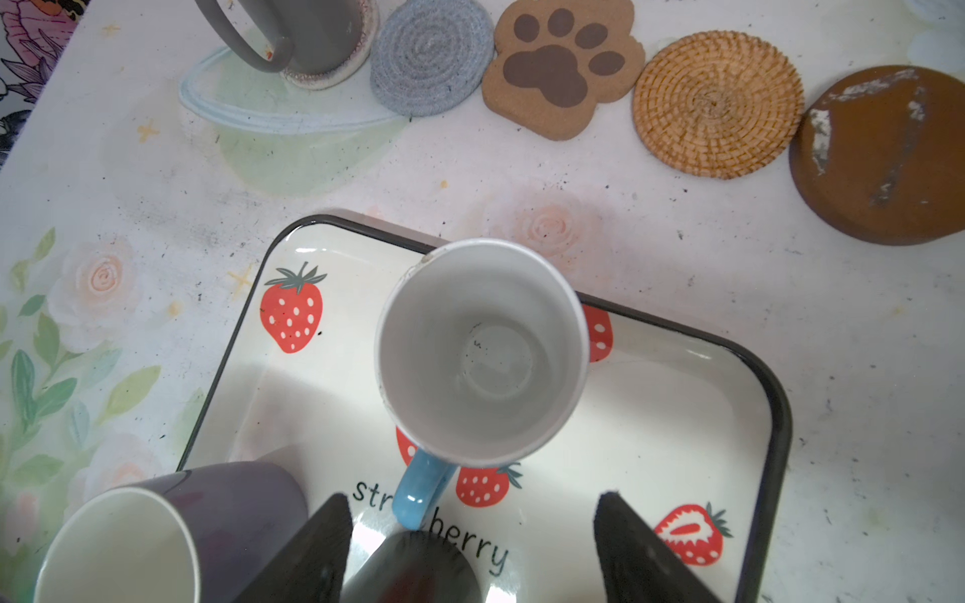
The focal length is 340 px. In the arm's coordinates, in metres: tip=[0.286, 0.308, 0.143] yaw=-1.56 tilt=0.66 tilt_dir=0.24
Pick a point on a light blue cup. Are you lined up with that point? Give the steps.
Light blue cup: at (480, 335)
Spot straight below the gripper: (503, 438)
Offset right in the picture ≈ -0.014 m
Offset up in the picture ≈ 0.063 m
Picture right, in the arm's axes = (cos(yaw), sin(yaw)) = (cos(-1.56), sin(-1.56)) = (0.011, -1.000)
Picture up, in the arm's axes = (-sin(yaw), cos(yaw)) = (1.000, 0.011)
Move = offset right × picture right + offset up × picture up = -0.014 × (0.011, -1.000) + 0.063 × (1.000, 0.011) = (0.063, 0.015) m
Goal = tip + move = (0.286, 0.308) + (0.063, 0.015) = (0.349, 0.323) m
Distance to move = √(0.063² + 0.015²) = 0.065 m
Lined up (within 0.02 m)? 0.065 ≥ 0.02, so no
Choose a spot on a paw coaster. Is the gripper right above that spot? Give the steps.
Paw coaster: at (568, 64)
Spot straight below the gripper: (503, 438)
Offset right in the picture ≈ 0.054 m
Offset up in the picture ≈ 0.256 m
Picture right, in the arm's axes = (cos(yaw), sin(yaw)) = (cos(-1.56), sin(-1.56)) = (0.011, -1.000)
Picture up, in the arm's axes = (-sin(yaw), cos(yaw)) = (1.000, 0.011)
Move = offset right × picture right + offset up × picture up = 0.054 × (0.011, -1.000) + 0.256 × (1.000, 0.011) = (0.257, -0.051) m
Goal = tip + move = (0.286, 0.308) + (0.257, -0.051) = (0.543, 0.257) m
Distance to move = √(0.257² + (-0.051)²) = 0.262 m
Lined up (within 0.02 m)? 0.262 ≥ 0.02, so no
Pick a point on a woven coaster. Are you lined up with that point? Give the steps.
Woven coaster: at (718, 95)
Spot straight below the gripper: (503, 438)
Offset right in the picture ≈ 0.154 m
Offset up in the picture ≈ 0.219 m
Picture right, in the arm's axes = (cos(yaw), sin(yaw)) = (cos(-1.56), sin(-1.56)) = (0.011, -1.000)
Picture up, in the arm's axes = (-sin(yaw), cos(yaw)) = (1.000, 0.011)
Move = offset right × picture right + offset up × picture up = 0.154 × (0.011, -1.000) + 0.219 × (1.000, 0.011) = (0.221, -0.152) m
Goal = tip + move = (0.286, 0.308) + (0.221, -0.152) = (0.507, 0.156) m
Distance to move = √(0.221² + (-0.152)²) = 0.268 m
Lined up (within 0.02 m)? 0.268 ≥ 0.02, so no
